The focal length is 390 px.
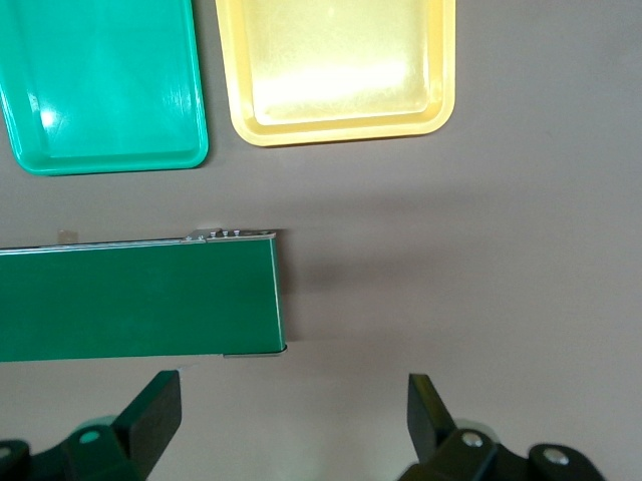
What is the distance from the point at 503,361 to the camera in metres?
0.564

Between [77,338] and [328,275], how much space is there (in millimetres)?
340

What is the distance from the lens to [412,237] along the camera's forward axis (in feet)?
1.714

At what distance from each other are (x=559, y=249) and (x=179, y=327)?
1.678ft

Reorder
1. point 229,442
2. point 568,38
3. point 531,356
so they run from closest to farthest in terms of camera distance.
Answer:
point 568,38 → point 531,356 → point 229,442

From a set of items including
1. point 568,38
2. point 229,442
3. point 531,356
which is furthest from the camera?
point 229,442

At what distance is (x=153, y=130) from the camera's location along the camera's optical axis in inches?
19.58

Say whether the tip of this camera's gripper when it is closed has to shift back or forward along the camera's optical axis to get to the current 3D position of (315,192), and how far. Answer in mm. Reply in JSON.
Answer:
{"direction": "forward", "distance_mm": 348}

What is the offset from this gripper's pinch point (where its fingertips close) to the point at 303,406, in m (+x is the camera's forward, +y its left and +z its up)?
(0.434, 0.021, -0.194)

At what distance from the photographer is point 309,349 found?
0.572 meters

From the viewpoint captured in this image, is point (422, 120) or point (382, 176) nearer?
point (422, 120)

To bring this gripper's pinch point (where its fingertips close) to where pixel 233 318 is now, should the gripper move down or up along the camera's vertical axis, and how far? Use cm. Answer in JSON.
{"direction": "down", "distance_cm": 3.6}

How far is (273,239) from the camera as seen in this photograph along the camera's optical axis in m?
0.466

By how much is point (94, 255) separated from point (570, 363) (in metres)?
0.666

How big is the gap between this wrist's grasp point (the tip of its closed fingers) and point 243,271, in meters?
0.322

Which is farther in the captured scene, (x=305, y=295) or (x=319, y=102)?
(x=305, y=295)

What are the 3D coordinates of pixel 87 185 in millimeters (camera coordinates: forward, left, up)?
(522, 320, 77)

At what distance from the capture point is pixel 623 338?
1.795 ft

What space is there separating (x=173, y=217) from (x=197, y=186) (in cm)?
5.7

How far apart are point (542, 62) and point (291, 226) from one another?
0.368m

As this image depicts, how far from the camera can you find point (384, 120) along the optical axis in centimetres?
47.4

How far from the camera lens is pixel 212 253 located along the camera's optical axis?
0.468 meters

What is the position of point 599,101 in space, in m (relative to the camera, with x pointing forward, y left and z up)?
(0.469, -0.336, 0.172)

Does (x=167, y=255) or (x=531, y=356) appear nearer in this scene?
(x=167, y=255)

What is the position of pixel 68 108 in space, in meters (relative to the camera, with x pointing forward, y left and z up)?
(0.495, 0.329, 0.172)

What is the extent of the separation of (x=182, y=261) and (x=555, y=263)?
1.606ft

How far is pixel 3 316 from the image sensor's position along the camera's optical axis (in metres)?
0.498
